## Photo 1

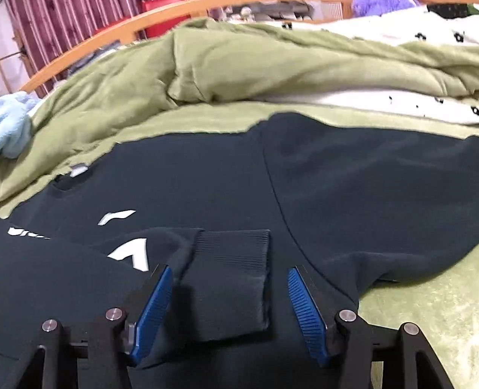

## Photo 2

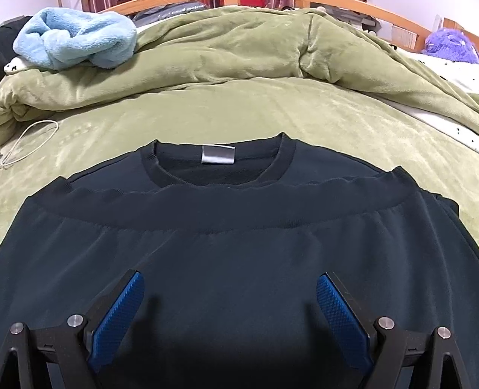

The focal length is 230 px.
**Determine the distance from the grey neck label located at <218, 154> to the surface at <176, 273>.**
Roughly 15.1 cm

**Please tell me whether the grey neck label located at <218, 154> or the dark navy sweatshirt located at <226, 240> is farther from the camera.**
The grey neck label

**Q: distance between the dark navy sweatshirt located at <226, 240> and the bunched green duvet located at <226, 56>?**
Roughly 42.7 cm

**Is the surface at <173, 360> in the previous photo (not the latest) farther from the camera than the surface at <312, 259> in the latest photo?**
No

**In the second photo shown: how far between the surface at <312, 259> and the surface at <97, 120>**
Roughly 45.2 cm

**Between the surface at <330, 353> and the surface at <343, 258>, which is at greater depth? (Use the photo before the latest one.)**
The surface at <343, 258>

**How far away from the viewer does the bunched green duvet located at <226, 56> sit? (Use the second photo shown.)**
Roughly 44.2 cm

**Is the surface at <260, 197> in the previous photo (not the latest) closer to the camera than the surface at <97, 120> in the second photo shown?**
Yes

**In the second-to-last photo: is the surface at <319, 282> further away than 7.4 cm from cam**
Yes

